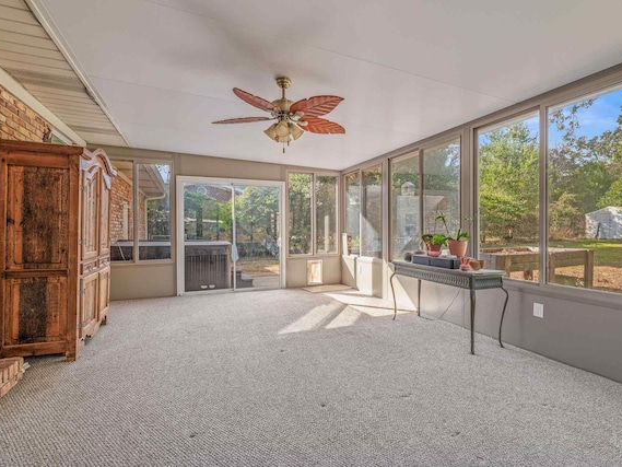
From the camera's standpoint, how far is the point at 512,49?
236 cm

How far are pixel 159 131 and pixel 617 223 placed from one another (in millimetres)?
5020

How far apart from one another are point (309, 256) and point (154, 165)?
319 cm

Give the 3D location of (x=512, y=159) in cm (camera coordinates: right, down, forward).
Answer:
(211, -78, 349)

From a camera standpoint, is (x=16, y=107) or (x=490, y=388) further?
(x=16, y=107)

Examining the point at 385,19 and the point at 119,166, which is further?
the point at 119,166

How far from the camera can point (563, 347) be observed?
2871 mm

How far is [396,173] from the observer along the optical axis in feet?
17.6

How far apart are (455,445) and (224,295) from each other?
181 inches

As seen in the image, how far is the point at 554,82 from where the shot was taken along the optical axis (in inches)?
113

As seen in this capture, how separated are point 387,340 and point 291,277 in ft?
10.9

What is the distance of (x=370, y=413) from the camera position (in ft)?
6.90

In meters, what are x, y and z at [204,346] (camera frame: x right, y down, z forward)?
(-1.03, 1.10, 3.35)

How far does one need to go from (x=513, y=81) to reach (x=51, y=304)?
4372 millimetres

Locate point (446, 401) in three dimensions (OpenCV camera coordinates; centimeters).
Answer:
(91, 112, 224)

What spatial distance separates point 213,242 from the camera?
5.98 m

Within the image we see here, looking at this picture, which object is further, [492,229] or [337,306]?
[337,306]

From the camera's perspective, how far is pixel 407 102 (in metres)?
3.36

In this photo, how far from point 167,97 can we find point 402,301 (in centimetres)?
402

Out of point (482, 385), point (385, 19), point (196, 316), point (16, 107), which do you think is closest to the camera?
point (385, 19)

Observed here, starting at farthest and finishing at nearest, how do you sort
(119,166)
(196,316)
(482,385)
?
(119,166) > (196,316) > (482,385)

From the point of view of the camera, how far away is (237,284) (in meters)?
6.17

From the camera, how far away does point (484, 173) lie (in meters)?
3.78
